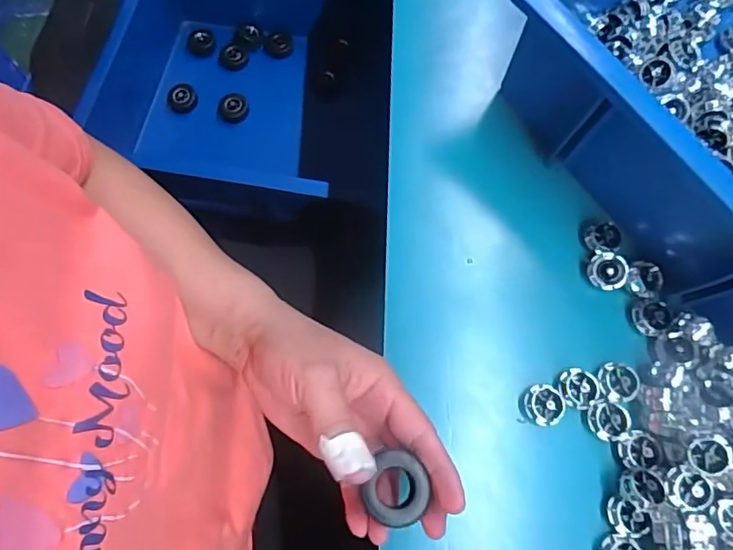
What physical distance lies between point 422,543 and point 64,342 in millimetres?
248

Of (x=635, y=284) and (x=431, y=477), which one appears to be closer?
(x=431, y=477)

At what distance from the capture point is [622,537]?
13.64 inches

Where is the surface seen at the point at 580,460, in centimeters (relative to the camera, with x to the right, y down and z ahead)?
(13.4, 11.6, 36.0)

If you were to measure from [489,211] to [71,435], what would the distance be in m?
0.314

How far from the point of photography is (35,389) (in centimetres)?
21.6

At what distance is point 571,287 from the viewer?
1.314 feet

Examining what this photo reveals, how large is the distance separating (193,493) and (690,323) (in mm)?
345

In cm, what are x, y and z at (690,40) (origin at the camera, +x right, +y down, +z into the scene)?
(25.2, -18.4, 42.9)

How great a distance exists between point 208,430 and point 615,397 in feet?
0.896

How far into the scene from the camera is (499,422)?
366 mm

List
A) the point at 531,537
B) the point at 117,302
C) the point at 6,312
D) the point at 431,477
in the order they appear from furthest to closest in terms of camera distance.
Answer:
the point at 531,537 > the point at 431,477 > the point at 117,302 > the point at 6,312

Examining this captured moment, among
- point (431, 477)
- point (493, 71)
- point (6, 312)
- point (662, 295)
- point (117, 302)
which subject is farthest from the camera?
point (493, 71)

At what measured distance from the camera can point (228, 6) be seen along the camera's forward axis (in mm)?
711

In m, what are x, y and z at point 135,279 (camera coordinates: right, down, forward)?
(-0.125, 0.002, 0.279)

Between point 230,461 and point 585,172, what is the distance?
1.099 ft

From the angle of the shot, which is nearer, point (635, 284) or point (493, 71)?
point (635, 284)

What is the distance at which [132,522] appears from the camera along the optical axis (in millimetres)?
266

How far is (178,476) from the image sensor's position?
32.4 centimetres

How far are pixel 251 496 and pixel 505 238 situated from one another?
0.273 metres

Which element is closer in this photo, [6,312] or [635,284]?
[6,312]

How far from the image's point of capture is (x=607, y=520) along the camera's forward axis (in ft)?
1.153

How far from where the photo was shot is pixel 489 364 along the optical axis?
37.7cm
